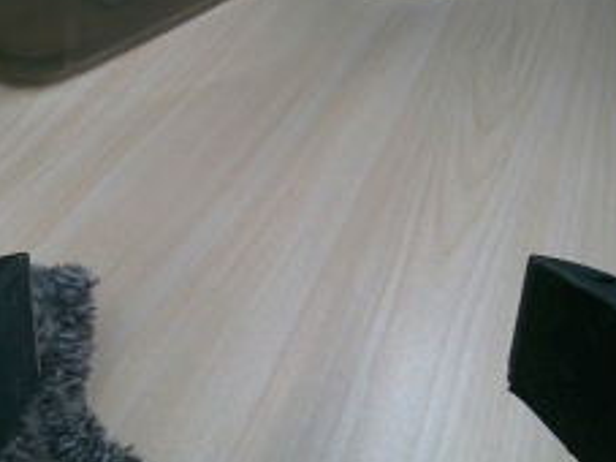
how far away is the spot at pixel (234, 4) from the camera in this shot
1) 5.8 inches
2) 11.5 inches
2) 11.5 inches

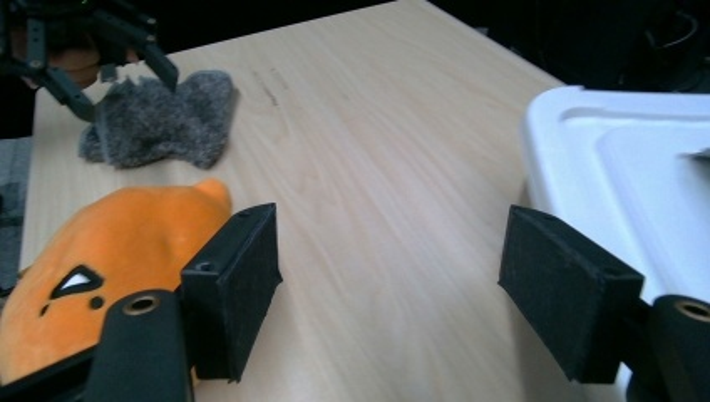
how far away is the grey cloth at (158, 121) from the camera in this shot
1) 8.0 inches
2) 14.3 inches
2) 14.3 inches

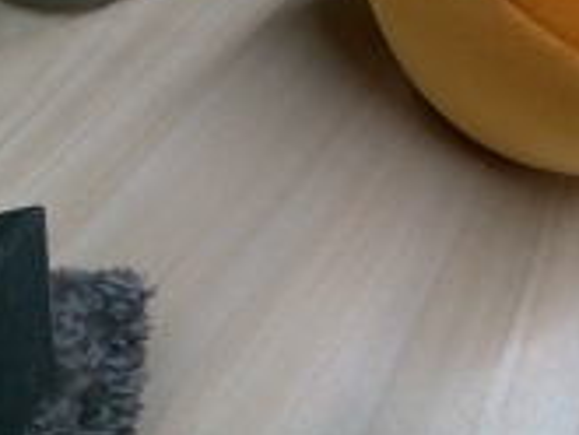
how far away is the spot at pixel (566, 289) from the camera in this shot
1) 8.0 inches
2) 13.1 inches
1) 8.0 inches

